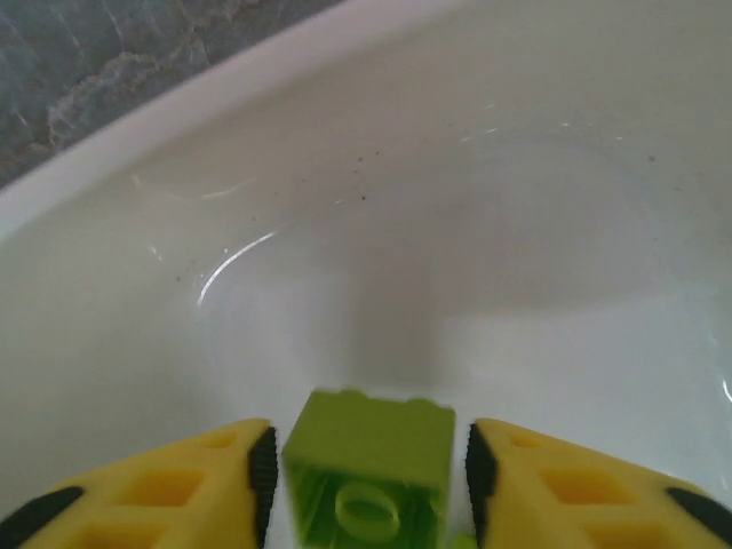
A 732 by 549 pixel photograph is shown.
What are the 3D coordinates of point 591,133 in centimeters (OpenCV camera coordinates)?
(5.0, -3.1, 10.0)

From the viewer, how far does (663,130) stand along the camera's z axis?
10.2 centimetres

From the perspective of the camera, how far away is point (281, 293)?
119 millimetres

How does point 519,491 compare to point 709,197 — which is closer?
point 519,491

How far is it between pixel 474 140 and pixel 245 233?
0.063 m

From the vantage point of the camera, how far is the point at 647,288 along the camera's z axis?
0.341 ft

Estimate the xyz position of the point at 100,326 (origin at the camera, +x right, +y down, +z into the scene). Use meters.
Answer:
(-0.082, 0.017, 0.135)

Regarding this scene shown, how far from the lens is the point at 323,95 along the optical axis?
11.0cm

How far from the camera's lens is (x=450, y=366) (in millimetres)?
119

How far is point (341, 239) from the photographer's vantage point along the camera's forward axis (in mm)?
114

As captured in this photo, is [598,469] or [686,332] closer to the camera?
[598,469]

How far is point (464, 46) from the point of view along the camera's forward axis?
0.102 m

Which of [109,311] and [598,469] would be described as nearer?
[598,469]

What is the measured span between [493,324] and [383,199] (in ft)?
0.138

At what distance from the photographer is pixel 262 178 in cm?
11.6

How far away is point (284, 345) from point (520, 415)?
0.219 ft
